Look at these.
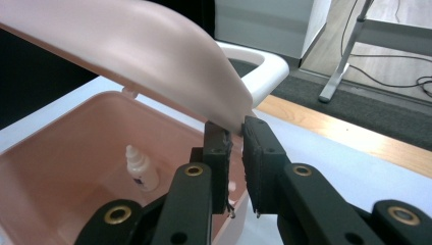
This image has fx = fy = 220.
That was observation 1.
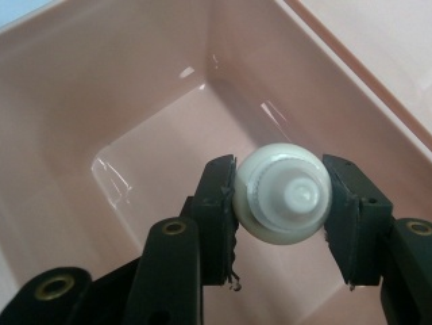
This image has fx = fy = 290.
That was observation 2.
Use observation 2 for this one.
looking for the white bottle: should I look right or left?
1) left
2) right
2)
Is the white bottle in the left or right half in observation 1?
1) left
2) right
1)
